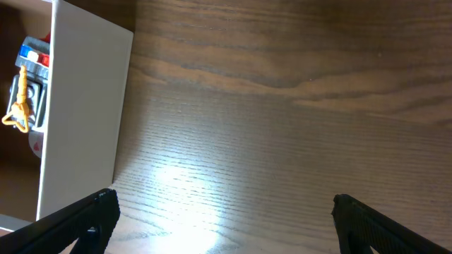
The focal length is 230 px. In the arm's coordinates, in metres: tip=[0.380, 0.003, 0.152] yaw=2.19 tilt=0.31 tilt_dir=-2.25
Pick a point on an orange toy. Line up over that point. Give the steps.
Orange toy: pixel (19, 111)
Where the gripper would land: (237, 137)
Gap right in the picture ≈ -0.187 m
Gap up in the picture ≈ 0.032 m
Picture right, in the arm's axes = (cos(yaw), sin(yaw)) = (cos(2.19), sin(2.19)) = (-0.580, 0.814)
Picture up, in the arm's axes = (-sin(yaw), cos(yaw)) = (-0.814, -0.580)
Move = gap right * picture right + gap up * picture up = -0.187 * (-0.580, 0.814) + 0.032 * (-0.814, -0.580) = (0.082, -0.171) m
Target = tip + move = (0.380, 0.003) + (0.082, -0.171) = (0.462, -0.168) m
Length of the move = sqrt(0.082^2 + (-0.171)^2) = 0.190 m
Lined up to begin with (within 0.02 m)? 0.190 >= 0.02, so no
